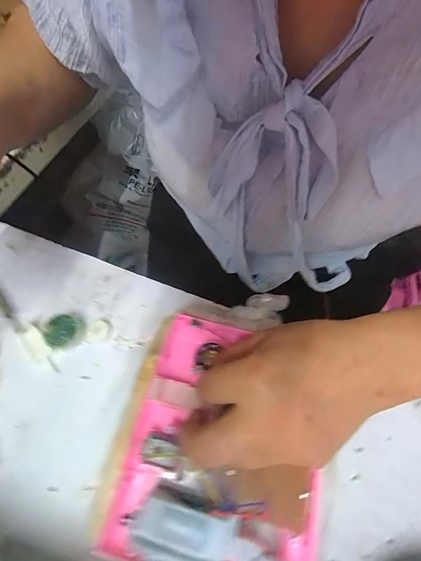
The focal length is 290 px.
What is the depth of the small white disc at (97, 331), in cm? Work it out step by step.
Endpoints: (88, 330), (110, 330)
Real size ≈ 2.2 cm
Size in the image = 110 - 88 = 22 px
Distance from the camera = focal length * real size / size in the image = 290 * 2.2 / 22 = 29.0 cm
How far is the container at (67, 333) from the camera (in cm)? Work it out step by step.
Endpoints: (42, 331), (85, 331)
Real size ≈ 4.0 cm
Size in the image = 85 - 42 = 43 px
Distance from the camera = focal length * real size / size in the image = 290 * 4.0 / 43 = 27.0 cm
